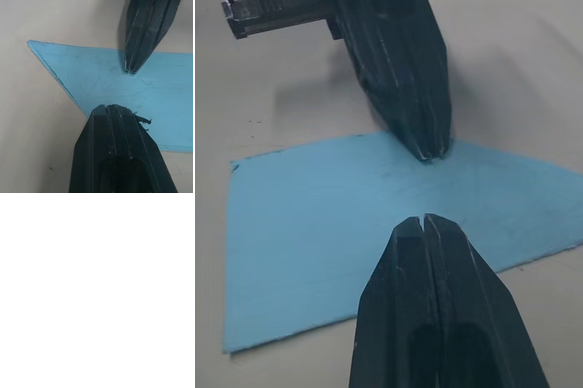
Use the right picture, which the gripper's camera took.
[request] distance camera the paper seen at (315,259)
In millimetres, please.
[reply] Approximately 99 mm.
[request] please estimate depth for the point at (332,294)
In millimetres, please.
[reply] Approximately 91 mm.
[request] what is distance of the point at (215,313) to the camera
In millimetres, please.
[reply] Approximately 93 mm.
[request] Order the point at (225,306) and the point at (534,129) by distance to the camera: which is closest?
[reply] The point at (225,306).
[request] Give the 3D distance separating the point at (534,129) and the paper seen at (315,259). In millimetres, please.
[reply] Approximately 96 mm.
